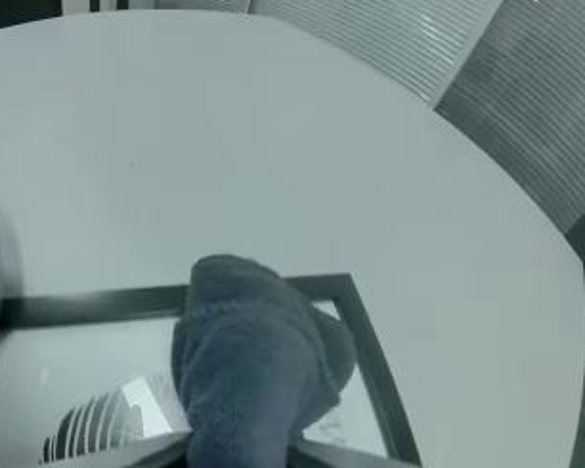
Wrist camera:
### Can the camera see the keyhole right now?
no

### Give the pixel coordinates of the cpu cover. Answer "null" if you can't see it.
null

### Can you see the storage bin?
no

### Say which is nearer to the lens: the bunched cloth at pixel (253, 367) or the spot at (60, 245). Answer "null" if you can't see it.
the bunched cloth at pixel (253, 367)

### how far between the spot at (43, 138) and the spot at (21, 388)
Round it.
20 cm

